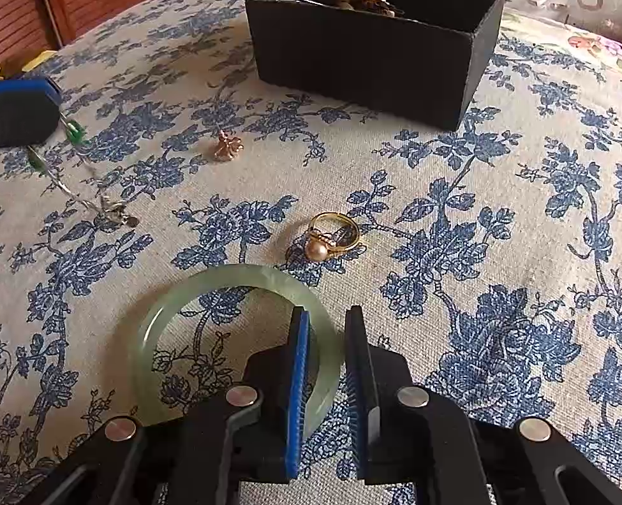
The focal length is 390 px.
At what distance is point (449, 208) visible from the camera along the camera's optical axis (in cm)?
15.8

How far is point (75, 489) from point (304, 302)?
0.320 feet

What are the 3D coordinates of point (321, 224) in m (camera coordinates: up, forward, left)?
(0.011, 0.159, -0.004)

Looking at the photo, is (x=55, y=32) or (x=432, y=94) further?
(x=55, y=32)

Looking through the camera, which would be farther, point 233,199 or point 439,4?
point 439,4

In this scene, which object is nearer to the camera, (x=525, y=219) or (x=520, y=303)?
(x=520, y=303)

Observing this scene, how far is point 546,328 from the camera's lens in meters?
0.12

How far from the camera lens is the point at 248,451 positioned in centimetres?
7.1

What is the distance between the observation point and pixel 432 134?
0.19 meters

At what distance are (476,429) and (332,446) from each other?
50 millimetres

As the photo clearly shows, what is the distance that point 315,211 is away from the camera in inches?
6.45

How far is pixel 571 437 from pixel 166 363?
141mm

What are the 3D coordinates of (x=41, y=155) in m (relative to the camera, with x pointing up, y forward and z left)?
(0.060, 0.212, 0.182)

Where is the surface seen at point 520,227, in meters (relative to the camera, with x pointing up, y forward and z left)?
(0.010, 0.149, -0.089)

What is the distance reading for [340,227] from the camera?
157 millimetres

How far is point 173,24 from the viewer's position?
32.0 centimetres

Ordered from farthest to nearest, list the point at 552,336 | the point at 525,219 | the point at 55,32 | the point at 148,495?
the point at 55,32 → the point at 525,219 → the point at 552,336 → the point at 148,495

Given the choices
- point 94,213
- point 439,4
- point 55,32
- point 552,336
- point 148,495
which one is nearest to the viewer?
point 148,495

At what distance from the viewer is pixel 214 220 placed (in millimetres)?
165

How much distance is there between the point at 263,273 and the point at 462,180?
98 millimetres

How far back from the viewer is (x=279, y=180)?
0.579 ft

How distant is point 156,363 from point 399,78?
0.17m

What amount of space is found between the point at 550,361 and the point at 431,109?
5.19 inches
